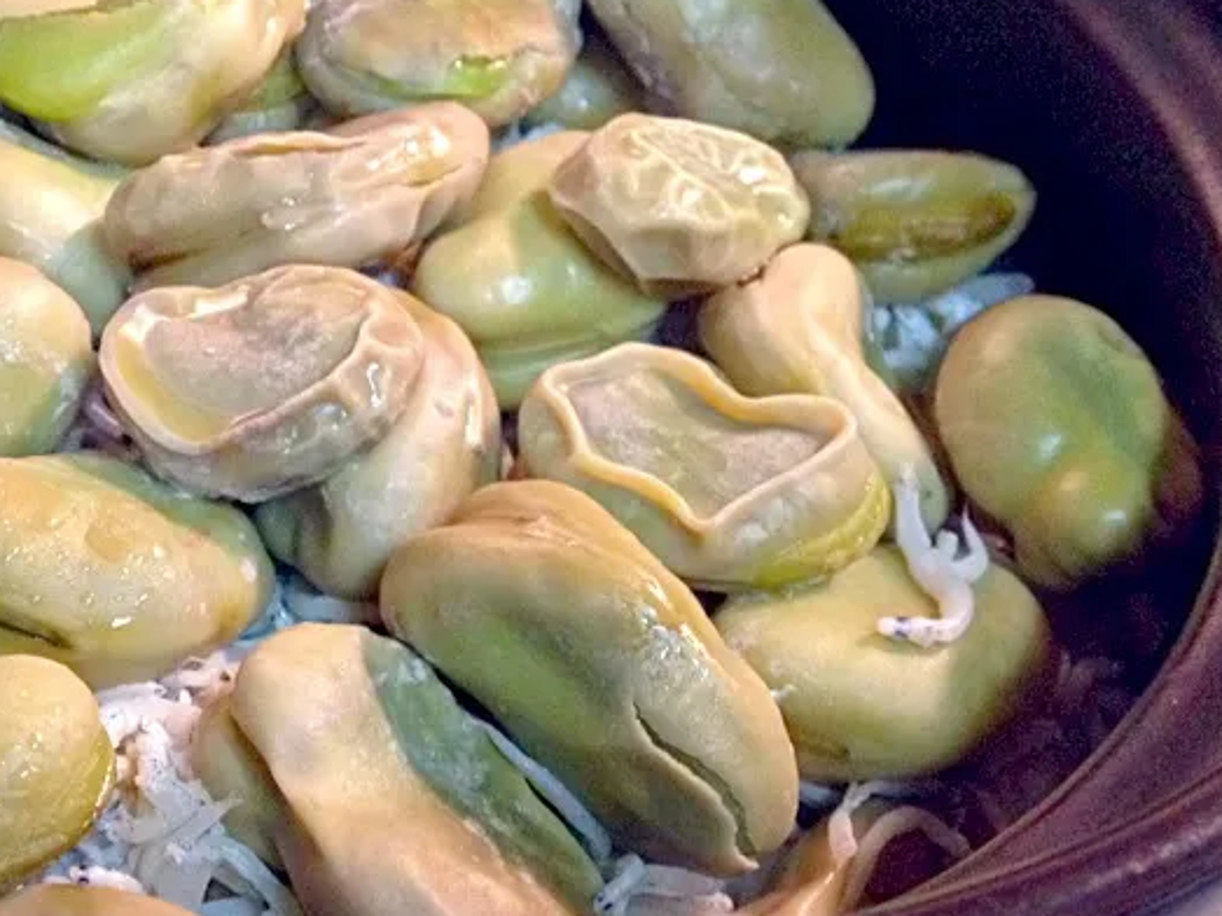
Depth estimate for the green fava bean at x=601, y=674, please. Roughly is fine. Say it as you would aloud.
Answer:
seventeen centimetres
Please tell me the depth of the surface at x=68, y=487 as seen from the camera. Roughly is fine. Say it as you would aloud.
Answer:
eighteen centimetres
For this image, determine the depth of the surface at x=828, y=519. Roughly is fine. Say it as you would aloud.
Answer:
nineteen centimetres
